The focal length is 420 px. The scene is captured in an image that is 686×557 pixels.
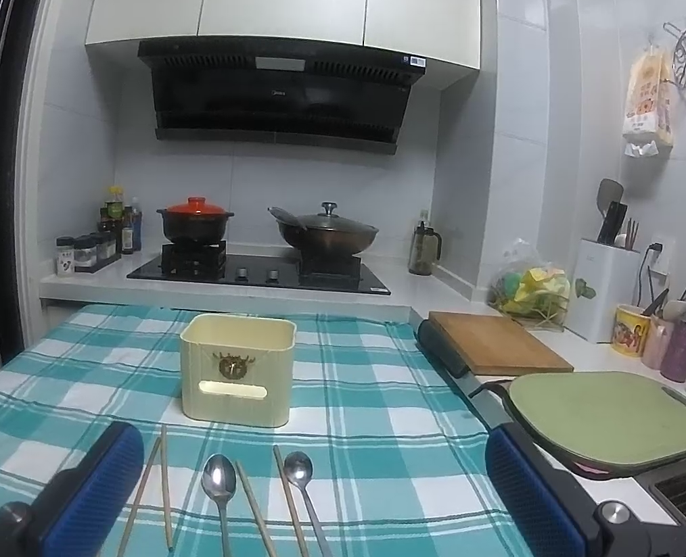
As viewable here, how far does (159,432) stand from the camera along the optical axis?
501 millimetres

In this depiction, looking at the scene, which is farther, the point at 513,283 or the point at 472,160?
the point at 472,160

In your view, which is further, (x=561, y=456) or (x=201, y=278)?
(x=201, y=278)

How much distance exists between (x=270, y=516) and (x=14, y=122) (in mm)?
1060

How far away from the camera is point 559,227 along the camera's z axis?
1065 mm

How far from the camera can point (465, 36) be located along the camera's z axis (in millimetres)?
1122

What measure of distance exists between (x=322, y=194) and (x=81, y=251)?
0.883m

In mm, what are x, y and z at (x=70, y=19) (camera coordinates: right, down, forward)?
(-763, -769, 832)

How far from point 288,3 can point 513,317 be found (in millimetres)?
1100

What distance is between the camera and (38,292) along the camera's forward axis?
910 millimetres

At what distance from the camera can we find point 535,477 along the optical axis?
8.4 centimetres

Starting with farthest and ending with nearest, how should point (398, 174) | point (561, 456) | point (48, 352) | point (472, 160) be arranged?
1. point (398, 174)
2. point (472, 160)
3. point (48, 352)
4. point (561, 456)

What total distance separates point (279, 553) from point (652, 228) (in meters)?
1.082

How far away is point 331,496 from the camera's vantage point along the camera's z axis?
1.416 feet

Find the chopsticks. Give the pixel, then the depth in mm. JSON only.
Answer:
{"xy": [166, 492], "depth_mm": 385}

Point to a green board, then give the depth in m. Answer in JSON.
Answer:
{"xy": [610, 414], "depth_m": 0.520}

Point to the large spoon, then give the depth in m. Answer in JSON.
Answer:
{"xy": [222, 498], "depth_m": 0.399}

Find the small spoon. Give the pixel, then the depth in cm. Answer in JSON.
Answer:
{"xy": [306, 493], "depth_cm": 43.3}

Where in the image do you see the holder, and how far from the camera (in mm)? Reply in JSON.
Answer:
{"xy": [238, 366], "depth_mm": 532}

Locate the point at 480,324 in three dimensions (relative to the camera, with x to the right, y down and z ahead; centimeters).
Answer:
(30.9, 10.1, 89.1)

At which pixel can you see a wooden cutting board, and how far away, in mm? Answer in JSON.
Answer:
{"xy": [494, 343], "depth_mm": 782}

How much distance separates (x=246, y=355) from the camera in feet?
1.746

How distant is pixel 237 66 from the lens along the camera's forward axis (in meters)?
1.195
